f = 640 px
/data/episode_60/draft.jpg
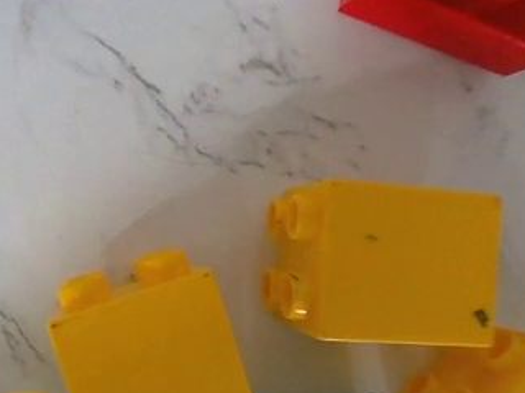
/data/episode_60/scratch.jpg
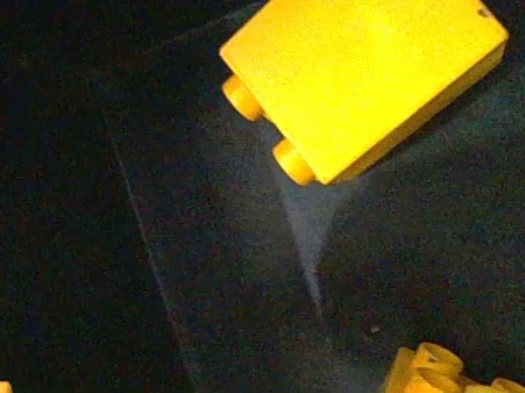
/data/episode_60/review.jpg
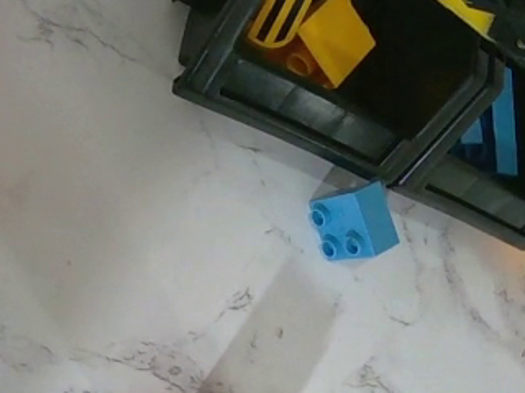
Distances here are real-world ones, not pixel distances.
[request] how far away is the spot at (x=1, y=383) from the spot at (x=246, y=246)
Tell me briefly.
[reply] My estimate is 121 mm.
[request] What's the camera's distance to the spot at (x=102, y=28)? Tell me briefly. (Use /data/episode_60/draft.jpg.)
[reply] About 147 mm.
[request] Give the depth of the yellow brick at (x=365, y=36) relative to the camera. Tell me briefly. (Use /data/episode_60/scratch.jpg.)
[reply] The depth is 110 mm.
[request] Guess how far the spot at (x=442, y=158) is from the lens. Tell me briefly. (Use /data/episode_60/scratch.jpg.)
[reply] That's 137 mm.
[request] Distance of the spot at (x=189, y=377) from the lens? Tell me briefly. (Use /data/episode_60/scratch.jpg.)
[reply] That's 158 mm.
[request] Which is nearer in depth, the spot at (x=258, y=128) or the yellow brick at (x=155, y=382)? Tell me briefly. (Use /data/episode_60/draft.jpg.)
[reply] The yellow brick at (x=155, y=382), by the look of it.
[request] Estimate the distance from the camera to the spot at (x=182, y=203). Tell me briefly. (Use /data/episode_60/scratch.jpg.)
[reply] Looks like 155 mm.
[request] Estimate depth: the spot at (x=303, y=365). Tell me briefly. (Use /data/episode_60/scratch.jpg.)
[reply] About 151 mm.
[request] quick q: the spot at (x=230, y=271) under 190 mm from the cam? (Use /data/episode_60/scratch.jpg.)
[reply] yes
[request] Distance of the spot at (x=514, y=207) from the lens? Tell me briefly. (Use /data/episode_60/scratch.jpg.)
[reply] About 134 mm.
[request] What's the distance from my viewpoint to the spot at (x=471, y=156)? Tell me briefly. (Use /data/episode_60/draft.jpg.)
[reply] 170 mm from the camera.
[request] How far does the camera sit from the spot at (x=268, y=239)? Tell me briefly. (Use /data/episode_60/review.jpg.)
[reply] Looks like 301 mm.
